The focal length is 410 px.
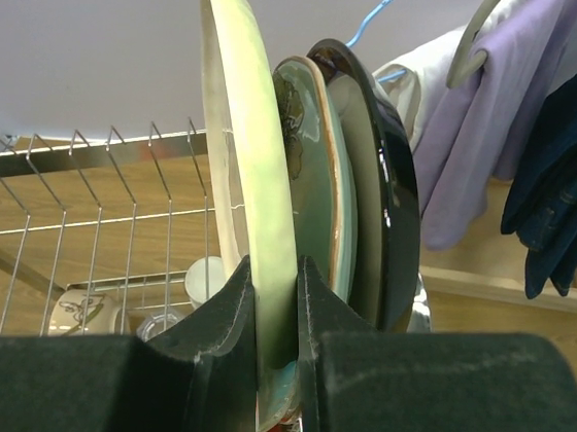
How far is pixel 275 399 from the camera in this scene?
0.124m

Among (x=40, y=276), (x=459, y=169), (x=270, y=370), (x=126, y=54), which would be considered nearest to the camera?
(x=270, y=370)

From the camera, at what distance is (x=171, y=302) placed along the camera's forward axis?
2.105 feet

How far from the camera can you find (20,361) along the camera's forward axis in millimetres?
34

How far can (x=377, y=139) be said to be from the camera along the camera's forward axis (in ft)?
0.506

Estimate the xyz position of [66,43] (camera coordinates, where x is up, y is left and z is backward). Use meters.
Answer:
(0.271, 0.349, -0.633)

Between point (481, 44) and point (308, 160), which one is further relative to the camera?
point (481, 44)

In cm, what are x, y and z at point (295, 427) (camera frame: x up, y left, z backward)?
(-24.1, -0.8, -46.1)

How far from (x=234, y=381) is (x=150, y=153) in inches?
11.32

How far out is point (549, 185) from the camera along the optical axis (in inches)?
15.86

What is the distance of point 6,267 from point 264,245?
47.8 cm

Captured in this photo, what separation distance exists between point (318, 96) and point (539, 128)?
0.449 meters

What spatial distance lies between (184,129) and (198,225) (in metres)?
0.196

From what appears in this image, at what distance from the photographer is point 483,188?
1.640ft

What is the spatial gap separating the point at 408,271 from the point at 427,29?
1.579 ft

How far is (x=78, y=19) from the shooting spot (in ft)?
1.941

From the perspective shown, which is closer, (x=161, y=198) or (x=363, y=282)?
(x=363, y=282)

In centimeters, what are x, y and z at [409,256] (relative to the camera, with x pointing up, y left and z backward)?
(-1.6, -4.7, -15.6)

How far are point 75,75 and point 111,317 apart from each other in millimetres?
431

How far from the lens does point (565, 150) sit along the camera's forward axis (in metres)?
0.369

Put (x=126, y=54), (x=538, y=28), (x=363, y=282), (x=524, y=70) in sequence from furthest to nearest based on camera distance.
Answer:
(x=126, y=54), (x=524, y=70), (x=538, y=28), (x=363, y=282)

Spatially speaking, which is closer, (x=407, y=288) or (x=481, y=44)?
(x=407, y=288)

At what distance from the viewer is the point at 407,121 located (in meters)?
0.398
